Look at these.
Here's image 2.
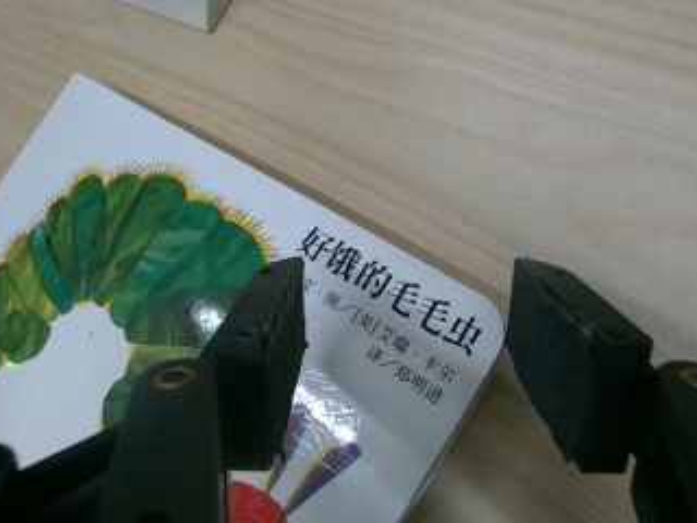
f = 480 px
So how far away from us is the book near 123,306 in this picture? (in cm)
16.6cm

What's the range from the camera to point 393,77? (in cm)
15.3cm

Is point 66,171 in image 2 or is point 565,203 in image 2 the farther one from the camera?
Point 66,171 in image 2

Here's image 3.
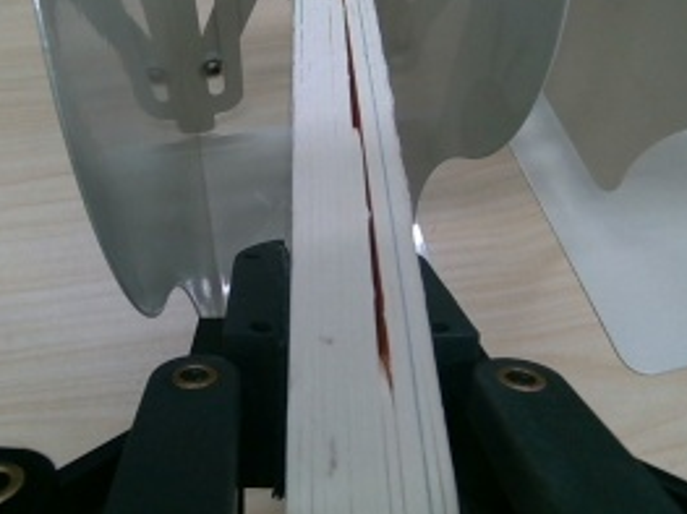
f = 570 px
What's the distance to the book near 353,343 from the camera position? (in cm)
7.5cm

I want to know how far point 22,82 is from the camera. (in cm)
25.6cm

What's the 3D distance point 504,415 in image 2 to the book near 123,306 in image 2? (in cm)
12.8cm

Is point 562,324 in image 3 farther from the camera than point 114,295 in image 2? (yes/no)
Yes

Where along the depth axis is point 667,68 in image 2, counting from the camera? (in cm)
12.6cm

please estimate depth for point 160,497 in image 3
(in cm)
5.3cm

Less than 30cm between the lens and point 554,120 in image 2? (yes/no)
Yes

